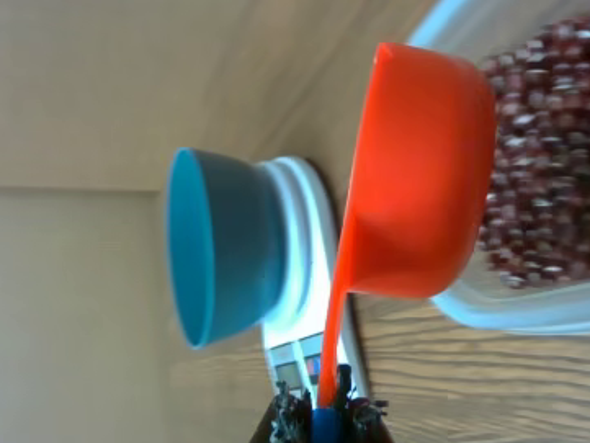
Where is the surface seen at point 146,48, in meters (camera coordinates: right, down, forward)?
(-0.182, -0.214, 0.675)

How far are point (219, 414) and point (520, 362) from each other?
59.3 centimetres

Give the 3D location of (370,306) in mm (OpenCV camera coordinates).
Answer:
(55, 61, 379)

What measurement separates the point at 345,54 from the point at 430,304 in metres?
0.204

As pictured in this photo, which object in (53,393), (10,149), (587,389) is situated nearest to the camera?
(587,389)

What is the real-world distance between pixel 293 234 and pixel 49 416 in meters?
0.911

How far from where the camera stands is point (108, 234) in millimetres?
1187

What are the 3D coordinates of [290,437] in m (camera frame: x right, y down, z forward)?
(-0.001, 0.030, 0.074)

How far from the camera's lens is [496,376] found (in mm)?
267

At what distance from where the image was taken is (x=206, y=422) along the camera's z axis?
0.836 meters

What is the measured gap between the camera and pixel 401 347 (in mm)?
345

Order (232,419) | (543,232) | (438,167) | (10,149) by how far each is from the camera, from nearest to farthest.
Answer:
(438,167), (543,232), (232,419), (10,149)

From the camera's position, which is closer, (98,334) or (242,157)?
(242,157)

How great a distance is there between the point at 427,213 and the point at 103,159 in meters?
0.961

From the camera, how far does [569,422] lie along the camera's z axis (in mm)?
225

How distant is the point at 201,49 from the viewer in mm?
687

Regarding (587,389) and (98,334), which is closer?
(587,389)

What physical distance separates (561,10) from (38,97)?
0.741 meters

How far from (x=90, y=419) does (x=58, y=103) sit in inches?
26.01

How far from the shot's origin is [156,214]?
1.230 m

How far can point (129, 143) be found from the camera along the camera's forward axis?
0.938 metres

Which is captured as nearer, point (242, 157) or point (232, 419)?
point (242, 157)

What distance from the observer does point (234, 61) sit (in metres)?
0.667
